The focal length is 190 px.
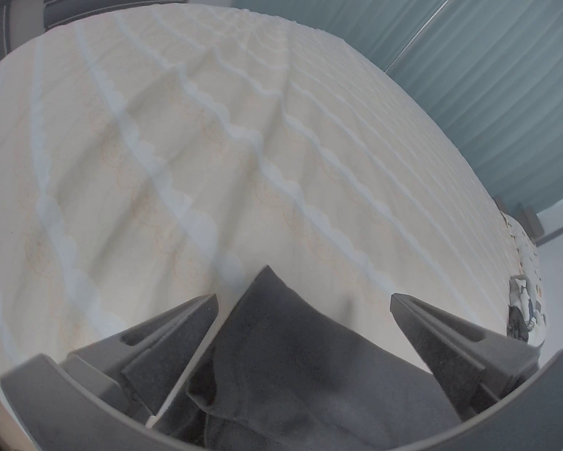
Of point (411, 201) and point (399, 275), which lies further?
point (411, 201)

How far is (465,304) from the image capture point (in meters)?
0.20

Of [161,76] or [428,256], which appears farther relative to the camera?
[428,256]

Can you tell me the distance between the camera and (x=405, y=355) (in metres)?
0.13

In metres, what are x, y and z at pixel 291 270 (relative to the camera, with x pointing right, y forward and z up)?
(0.006, 0.129, -0.031)

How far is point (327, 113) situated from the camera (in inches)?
9.16

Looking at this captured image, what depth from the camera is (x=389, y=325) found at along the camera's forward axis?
14.0cm

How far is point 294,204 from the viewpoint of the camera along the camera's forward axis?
151mm

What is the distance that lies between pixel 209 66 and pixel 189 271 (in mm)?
235

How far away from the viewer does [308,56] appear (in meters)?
0.33

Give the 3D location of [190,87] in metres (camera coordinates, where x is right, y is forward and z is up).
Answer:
(-0.098, 0.156, 0.138)

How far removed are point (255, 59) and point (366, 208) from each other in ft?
0.91

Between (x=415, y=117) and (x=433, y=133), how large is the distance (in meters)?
0.11

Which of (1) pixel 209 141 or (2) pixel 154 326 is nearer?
(2) pixel 154 326

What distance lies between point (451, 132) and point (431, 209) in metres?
1.26

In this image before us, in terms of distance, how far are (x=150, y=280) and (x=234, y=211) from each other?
67mm

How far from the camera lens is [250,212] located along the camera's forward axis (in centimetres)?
13.3

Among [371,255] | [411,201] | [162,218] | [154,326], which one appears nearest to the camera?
[154,326]

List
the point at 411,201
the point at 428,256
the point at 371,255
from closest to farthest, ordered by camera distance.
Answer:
the point at 371,255
the point at 428,256
the point at 411,201

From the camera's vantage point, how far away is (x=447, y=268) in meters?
0.21

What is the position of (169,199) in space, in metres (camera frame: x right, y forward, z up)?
(-0.073, 0.114, 0.015)

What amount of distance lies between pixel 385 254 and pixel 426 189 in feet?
0.67

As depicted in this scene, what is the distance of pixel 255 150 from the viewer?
153mm
